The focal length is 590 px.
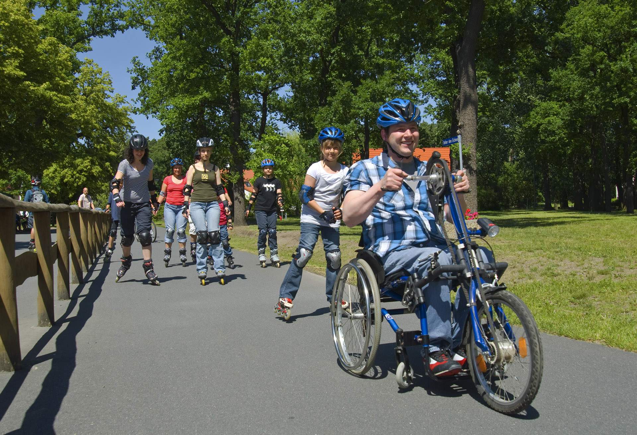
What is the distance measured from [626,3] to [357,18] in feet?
56.2

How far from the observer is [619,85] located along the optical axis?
3406cm

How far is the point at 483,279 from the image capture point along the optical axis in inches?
137

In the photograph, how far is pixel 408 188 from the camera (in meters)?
4.20

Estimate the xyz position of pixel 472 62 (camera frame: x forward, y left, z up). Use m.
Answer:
(16.81, -4.39, 4.42)

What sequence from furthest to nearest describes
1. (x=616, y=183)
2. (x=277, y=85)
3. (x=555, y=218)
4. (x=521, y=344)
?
(x=616, y=183) → (x=277, y=85) → (x=555, y=218) → (x=521, y=344)

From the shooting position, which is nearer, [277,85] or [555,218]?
[555,218]

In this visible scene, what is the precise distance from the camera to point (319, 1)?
2869 cm

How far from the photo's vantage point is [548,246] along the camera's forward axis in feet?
36.2

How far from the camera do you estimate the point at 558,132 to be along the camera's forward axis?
37.1 metres

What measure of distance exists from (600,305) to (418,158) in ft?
11.3

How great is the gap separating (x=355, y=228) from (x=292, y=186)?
1118 inches

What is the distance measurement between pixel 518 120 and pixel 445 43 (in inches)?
1680

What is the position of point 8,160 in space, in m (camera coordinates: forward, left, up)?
(31.25, 16.37, 2.99)

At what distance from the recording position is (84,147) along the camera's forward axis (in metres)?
45.5

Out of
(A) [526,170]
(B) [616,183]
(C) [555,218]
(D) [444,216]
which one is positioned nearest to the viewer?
(D) [444,216]

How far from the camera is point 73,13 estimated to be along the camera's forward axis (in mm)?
41938

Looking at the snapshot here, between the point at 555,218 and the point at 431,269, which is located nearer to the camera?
the point at 431,269

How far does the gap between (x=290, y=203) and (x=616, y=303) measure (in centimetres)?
4429

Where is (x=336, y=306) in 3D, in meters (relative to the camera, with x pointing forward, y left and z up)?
(4.57, -0.14, -0.69)

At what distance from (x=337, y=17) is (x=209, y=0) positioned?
19.8 ft

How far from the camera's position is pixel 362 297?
13.8 ft

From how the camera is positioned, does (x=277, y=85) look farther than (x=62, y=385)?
Yes
